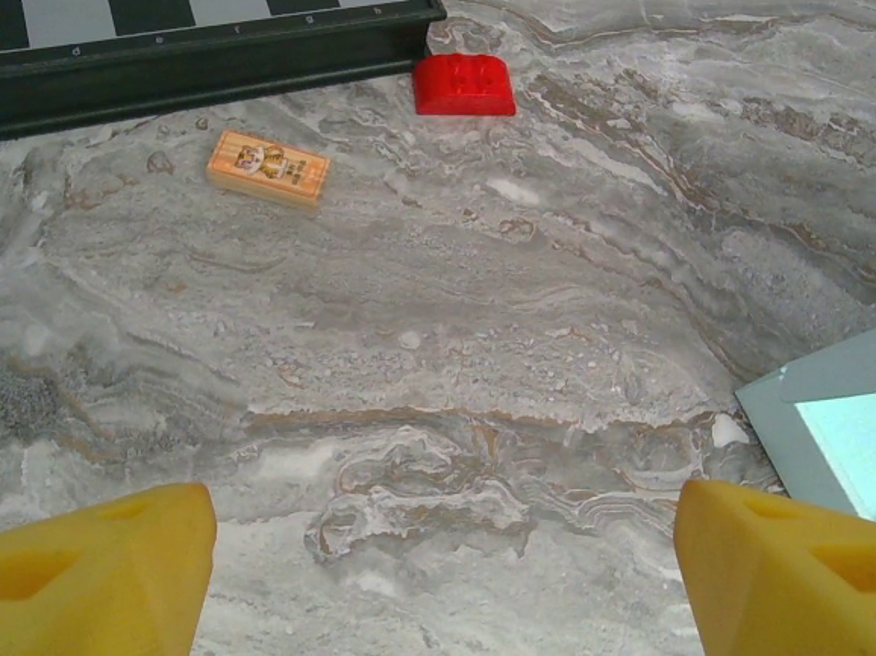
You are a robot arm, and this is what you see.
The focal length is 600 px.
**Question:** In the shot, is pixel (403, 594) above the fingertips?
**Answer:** No.

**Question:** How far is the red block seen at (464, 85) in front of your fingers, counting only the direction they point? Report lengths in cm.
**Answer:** Around 31.1cm forward.

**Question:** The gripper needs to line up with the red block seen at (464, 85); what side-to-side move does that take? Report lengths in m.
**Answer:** 0.013m right.

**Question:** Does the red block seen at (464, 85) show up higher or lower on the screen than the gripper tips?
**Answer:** The red block seen at (464, 85) is higher in the image.

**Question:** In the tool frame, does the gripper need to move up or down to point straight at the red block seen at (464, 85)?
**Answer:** You'd move up.

